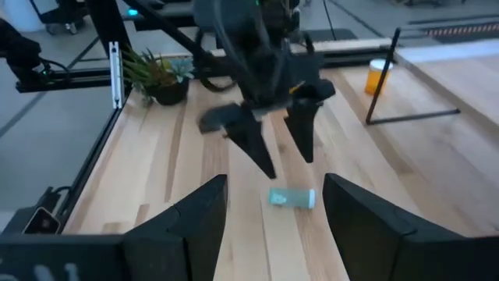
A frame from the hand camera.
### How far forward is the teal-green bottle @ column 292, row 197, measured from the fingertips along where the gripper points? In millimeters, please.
210

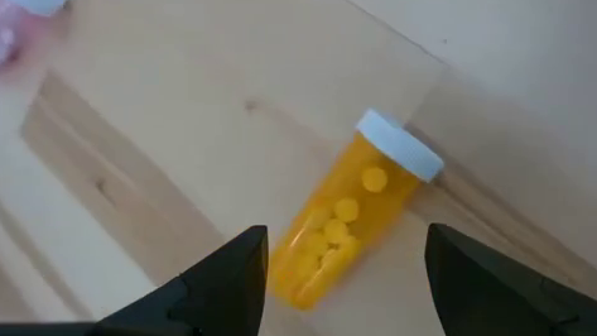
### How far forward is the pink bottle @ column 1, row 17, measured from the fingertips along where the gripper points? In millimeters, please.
104

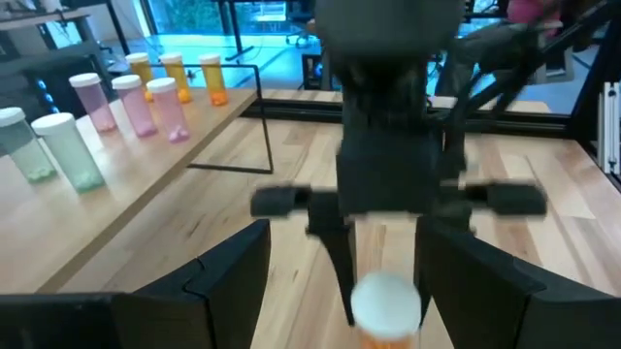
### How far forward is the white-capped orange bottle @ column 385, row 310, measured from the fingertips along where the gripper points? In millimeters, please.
65

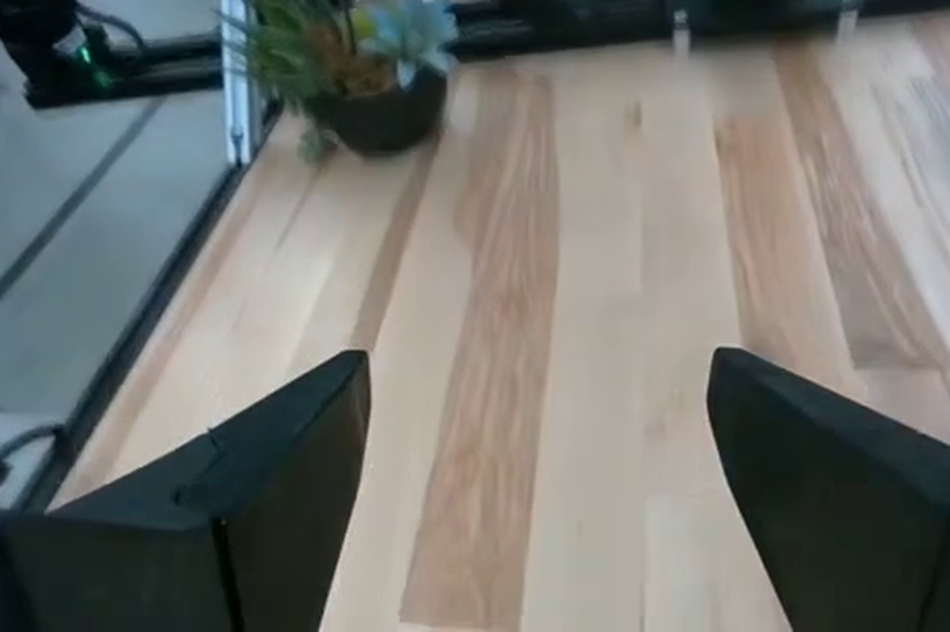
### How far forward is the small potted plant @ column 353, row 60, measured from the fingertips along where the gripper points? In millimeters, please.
319

